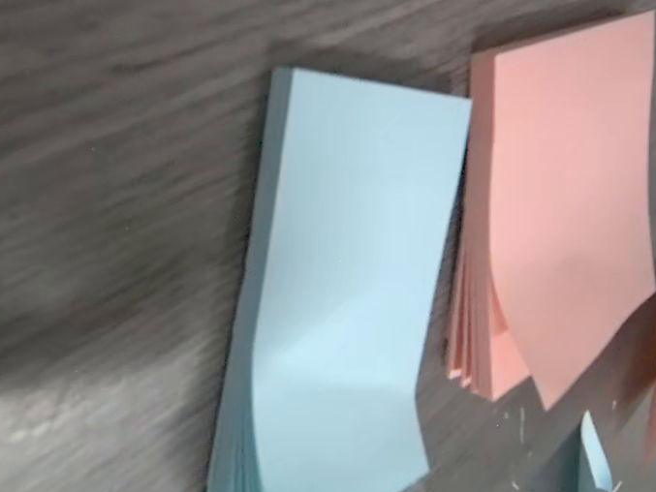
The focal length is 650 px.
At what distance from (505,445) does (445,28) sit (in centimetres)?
13.7

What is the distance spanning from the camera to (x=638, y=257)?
196 millimetres

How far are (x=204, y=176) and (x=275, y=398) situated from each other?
0.04 m

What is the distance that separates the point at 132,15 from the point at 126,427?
5.7cm

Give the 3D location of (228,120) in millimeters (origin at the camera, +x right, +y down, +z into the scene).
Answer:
(-15, -17, 94)

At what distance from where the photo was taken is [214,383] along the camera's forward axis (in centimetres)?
10.9

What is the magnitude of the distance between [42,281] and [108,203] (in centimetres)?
1.3

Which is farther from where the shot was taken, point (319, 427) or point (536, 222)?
point (536, 222)

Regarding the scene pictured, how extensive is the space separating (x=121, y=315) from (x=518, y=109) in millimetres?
93

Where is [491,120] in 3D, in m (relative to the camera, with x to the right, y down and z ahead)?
(0.032, -0.024, 0.136)

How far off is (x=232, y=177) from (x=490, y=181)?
0.06m

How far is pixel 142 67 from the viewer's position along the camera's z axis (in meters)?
0.08

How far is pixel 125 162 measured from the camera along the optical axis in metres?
0.08

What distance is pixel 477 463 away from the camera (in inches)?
8.01

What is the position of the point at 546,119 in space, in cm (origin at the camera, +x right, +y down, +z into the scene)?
(4.7, -2.6, 15.1)

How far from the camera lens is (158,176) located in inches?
3.47

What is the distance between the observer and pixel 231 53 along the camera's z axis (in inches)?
3.58

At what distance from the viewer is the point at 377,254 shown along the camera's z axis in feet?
0.39

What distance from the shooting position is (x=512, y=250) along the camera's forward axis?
14.8 centimetres

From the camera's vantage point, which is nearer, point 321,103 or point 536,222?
point 321,103
